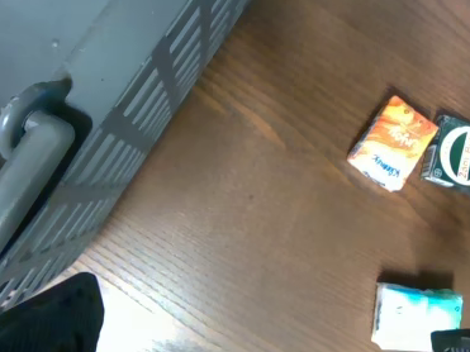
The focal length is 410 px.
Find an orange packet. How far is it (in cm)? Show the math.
Position in the image: (388, 151)
Endpoints: (370, 177), (417, 112)
Size in pixels = √((417 - 370)² + (177 - 112)²) = 80 px
True size ≈ 7.4 cm
Distance from the camera = focal length × true size / size in pixels = 410 × 7.4 / 80 = 37.9 cm
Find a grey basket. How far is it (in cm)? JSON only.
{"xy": [169, 0], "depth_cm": 18.0}
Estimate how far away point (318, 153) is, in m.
0.39
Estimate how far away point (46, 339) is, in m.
0.08
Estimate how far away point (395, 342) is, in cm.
35.1
